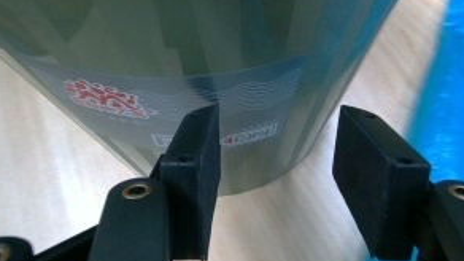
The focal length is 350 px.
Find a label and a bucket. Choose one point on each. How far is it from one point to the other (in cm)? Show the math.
Label: pixel (134, 109), depth ≈ 11.3 cm
Bucket: pixel (154, 23), depth ≈ 8.0 cm
Offset across the image ≈ 2.4 cm
Depth offset = 11.3 − 8.0 = 3.3 cm
Straight-line distance = √(offset across the image² + depth offset²) = √(2.4² + 3.3²) = 4.1 cm
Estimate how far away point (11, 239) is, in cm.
6.1
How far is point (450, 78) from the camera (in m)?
0.25
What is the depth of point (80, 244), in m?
0.07
